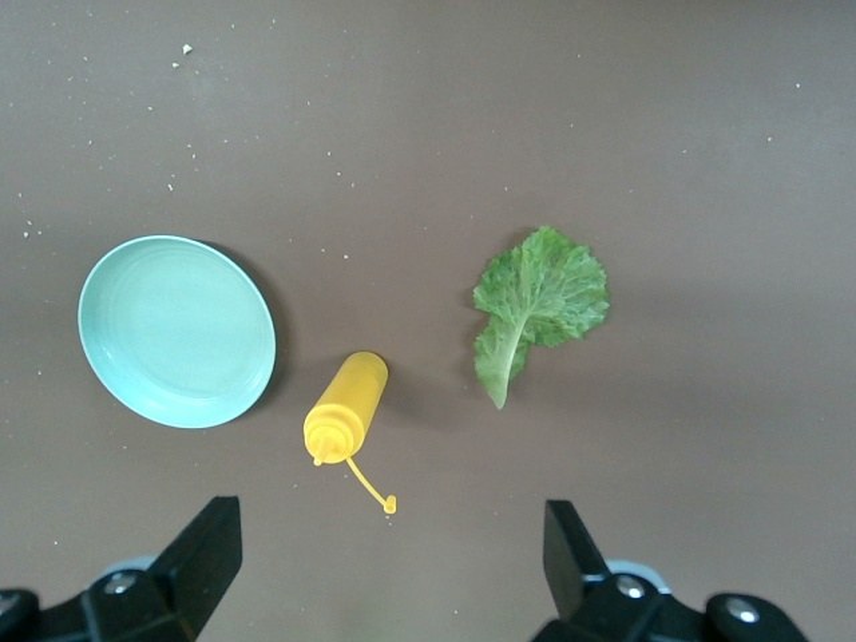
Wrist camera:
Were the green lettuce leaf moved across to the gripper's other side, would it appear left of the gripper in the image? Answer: yes
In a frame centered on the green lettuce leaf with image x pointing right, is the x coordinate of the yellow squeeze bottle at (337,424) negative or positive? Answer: negative
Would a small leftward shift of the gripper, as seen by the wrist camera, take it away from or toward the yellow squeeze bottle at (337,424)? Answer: toward
